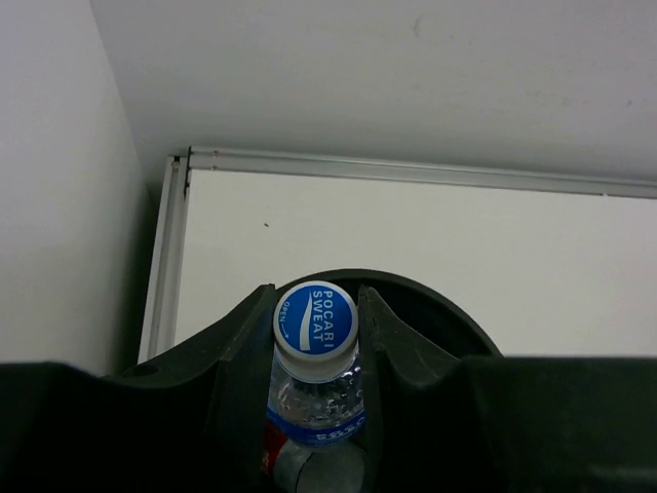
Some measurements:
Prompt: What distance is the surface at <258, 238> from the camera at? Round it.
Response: Approximately 54 centimetres.

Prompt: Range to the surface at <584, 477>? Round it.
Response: The surface at <584, 477> sits about 3 centimetres away.

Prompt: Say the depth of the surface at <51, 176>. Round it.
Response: Around 36 centimetres.

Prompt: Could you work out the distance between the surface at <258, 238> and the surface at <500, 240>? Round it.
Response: The distance is about 37 centimetres.

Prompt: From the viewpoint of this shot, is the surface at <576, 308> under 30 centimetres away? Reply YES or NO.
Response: NO

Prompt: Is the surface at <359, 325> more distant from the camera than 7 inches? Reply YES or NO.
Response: NO

